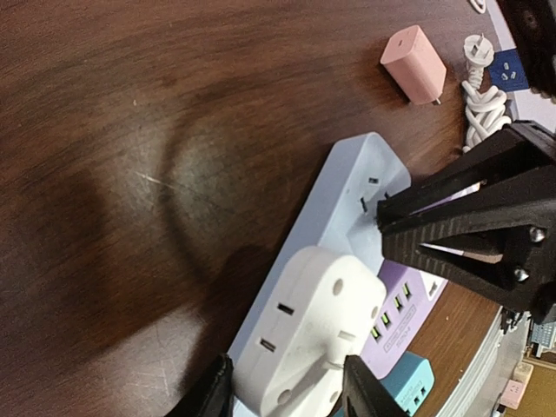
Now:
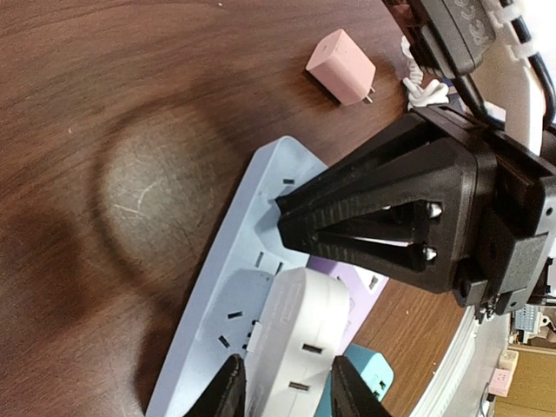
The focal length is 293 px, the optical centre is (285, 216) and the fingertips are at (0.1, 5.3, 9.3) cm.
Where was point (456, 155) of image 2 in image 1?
out of view
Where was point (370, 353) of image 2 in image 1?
[418, 359]
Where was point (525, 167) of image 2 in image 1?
out of view
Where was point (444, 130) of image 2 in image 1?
[548, 155]
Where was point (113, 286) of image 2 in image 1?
[176, 282]
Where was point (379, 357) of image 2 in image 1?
[426, 364]
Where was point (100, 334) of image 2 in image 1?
[155, 334]
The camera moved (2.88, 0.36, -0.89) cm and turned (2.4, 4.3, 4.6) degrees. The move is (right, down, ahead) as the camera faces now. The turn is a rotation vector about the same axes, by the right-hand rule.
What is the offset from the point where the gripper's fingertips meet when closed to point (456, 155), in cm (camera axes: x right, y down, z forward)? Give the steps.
Same point in image 1: out of view, so can't triangulate
Depth by eye ~ 8.4 cm
Right of the camera ~ 5.7 cm
Down from the camera ~ -2.1 cm
From the fingertips = (right, down, depth) - fingertips = (5.7, -2.1, 8.4) - (0.1, 5.3, 9.3) = (5.6, -7.4, -0.9) cm
Between the fingers? no
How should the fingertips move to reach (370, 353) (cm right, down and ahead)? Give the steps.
Same point in image 1: (418, 359)
Lens distortion: too large to triangulate
Depth by eye ~ 18.7 cm
Right of the camera ~ 6.1 cm
Down from the camera ~ 9.7 cm
From the fingertips = (right, down, depth) - fingertips = (6.1, 9.7, 18.7) - (0.1, 5.3, 9.3) = (6.0, 4.4, 9.4) cm
Between the fingers? no
